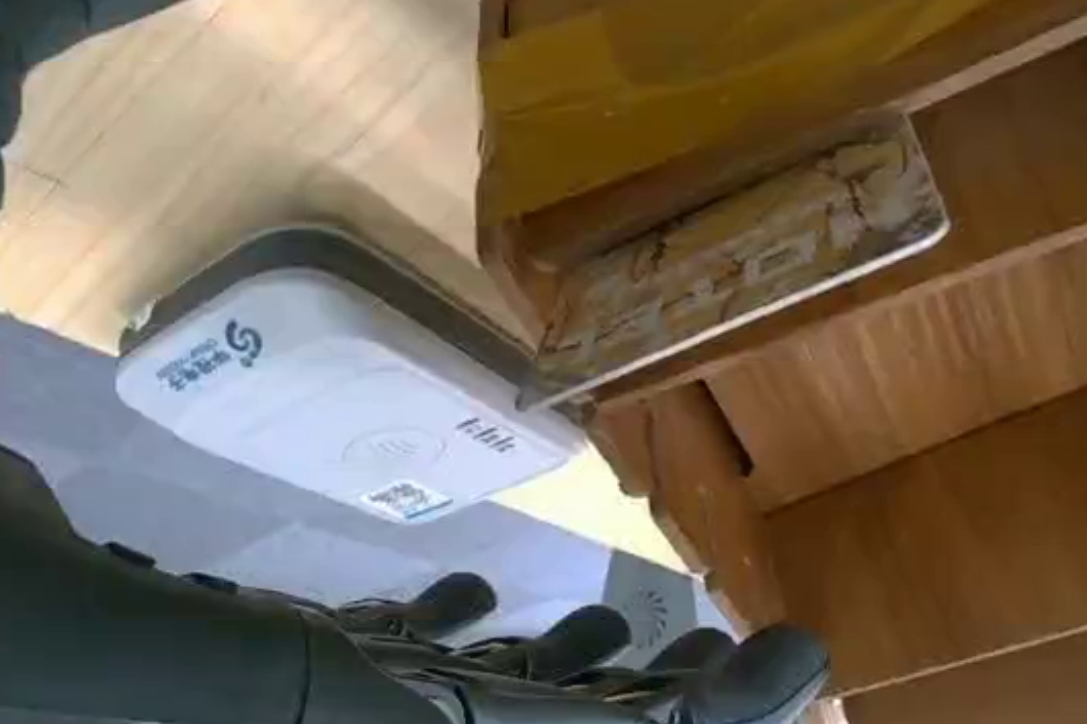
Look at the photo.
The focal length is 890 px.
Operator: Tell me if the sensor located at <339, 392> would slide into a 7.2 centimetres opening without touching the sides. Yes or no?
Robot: No
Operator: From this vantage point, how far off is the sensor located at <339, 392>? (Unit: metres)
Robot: Measured from the camera, the sensor located at <339, 392> is 0.244 metres away.
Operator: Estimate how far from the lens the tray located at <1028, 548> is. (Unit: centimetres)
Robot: The tray located at <1028, 548> appears at a camera distance of 19.4 centimetres.
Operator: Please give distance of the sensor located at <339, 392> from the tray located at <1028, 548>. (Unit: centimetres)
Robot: The distance separating the sensor located at <339, 392> and the tray located at <1028, 548> is roughly 17.6 centimetres.
